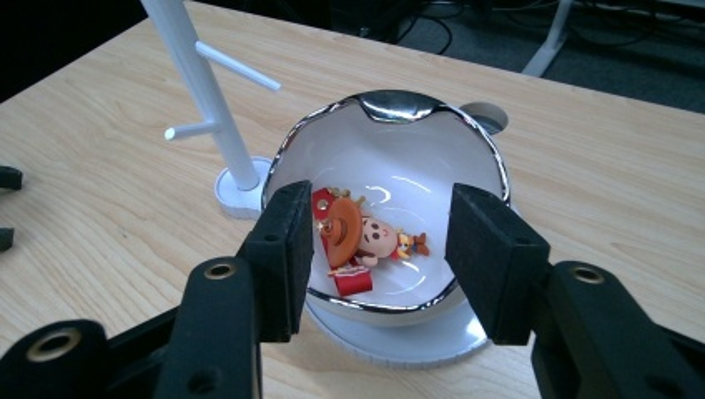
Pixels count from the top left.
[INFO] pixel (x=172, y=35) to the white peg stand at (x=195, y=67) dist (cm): 2.1
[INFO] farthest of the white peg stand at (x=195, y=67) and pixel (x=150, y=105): pixel (x=150, y=105)
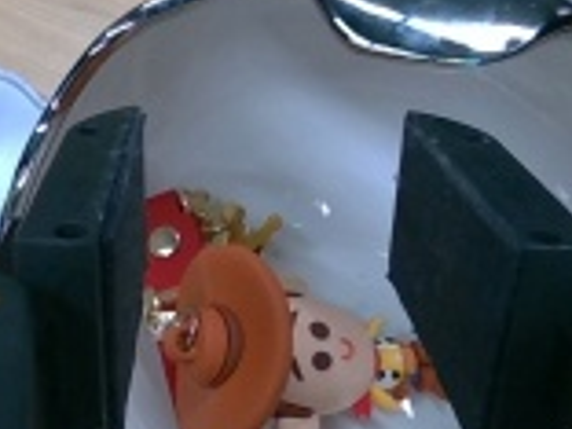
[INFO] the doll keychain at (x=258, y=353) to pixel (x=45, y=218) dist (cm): 8.7
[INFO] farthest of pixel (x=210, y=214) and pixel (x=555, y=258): pixel (x=210, y=214)
